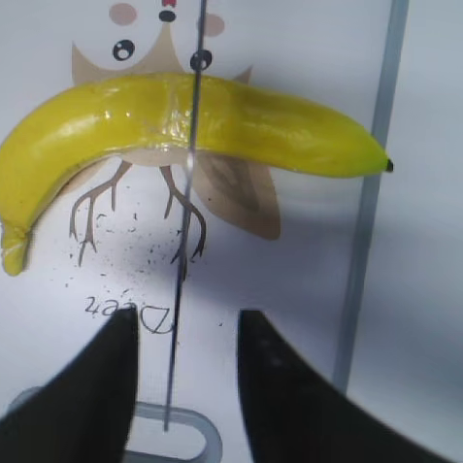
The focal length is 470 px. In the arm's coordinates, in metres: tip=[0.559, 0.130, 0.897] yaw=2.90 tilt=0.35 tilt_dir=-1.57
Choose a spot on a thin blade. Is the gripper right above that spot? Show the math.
Thin blade: at (193, 114)
Where the gripper would land: (205, 278)
Offset right in the image ≈ -0.004 m
Offset up in the image ≈ 0.074 m
Image right, in the arm's axes = (cos(yaw), sin(yaw)) = (cos(2.90), sin(2.90)) = (-0.971, 0.239)
Image up, in the arm's axes = (-sin(yaw), cos(yaw)) = (-0.239, -0.971)
Move = offset right * image right + offset up * image up = -0.004 * (-0.971, 0.239) + 0.074 * (-0.239, -0.971) = (-0.014, -0.073) m
Goal = tip + move = (0.559, 0.130) + (-0.014, -0.073) = (0.545, 0.057) m
Length of the move = sqrt((-0.014)^2 + (-0.073)^2) = 0.074 m
Lined up (within 0.02 m)? 0.074 >= 0.02, so no
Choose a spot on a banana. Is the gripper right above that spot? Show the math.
Banana: at (94, 120)
Where the gripper would land: (205, 278)
Offset right in the image ≈ -0.047 m
Offset up in the image ≈ 0.072 m
Image right, in the arm's axes = (cos(yaw), sin(yaw)) = (cos(2.90), sin(2.90)) = (-0.971, 0.239)
Image up, in the arm's axes = (-sin(yaw), cos(yaw)) = (-0.239, -0.971)
Move = offset right * image right + offset up * image up = -0.047 * (-0.971, 0.239) + 0.072 * (-0.239, -0.971) = (0.028, -0.081) m
Goal = tip + move = (0.559, 0.130) + (0.028, -0.081) = (0.587, 0.049) m
Length of the move = sqrt(0.028^2 + (-0.081)^2) = 0.086 m
Lined up (within 0.02 m)? 0.086 >= 0.02, so no
